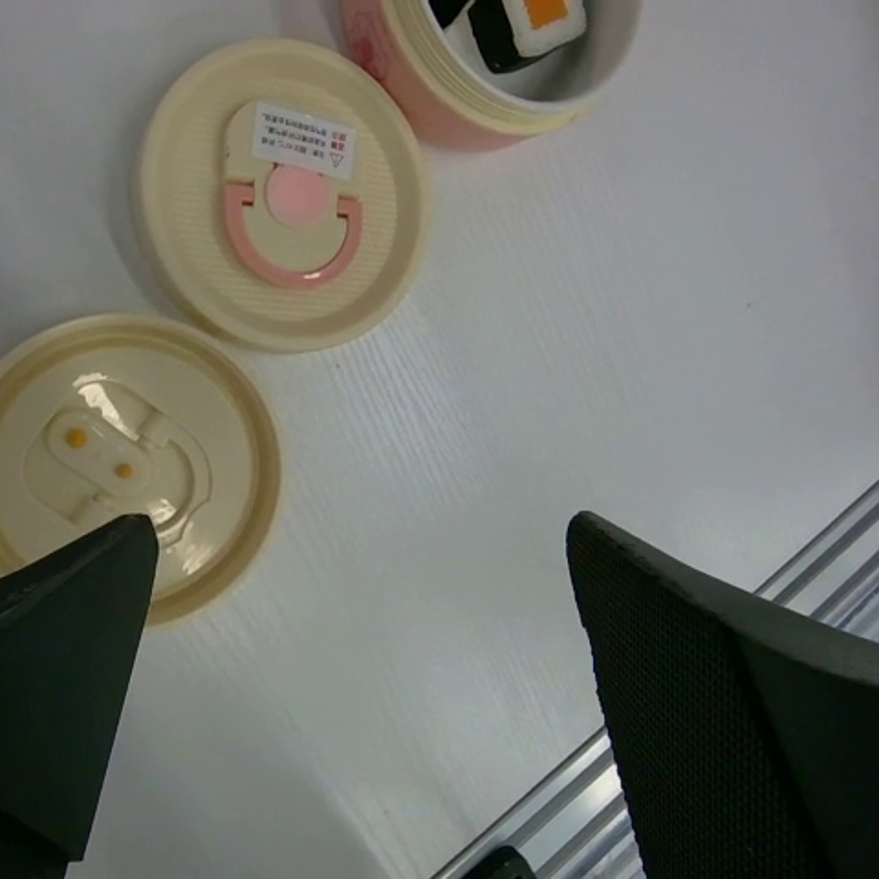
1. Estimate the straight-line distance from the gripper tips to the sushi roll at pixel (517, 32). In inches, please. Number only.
9.1
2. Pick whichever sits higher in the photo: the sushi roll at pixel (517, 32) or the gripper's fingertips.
The sushi roll at pixel (517, 32)
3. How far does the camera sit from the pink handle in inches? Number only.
10.3
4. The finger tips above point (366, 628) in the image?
Yes
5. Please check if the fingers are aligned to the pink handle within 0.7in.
No
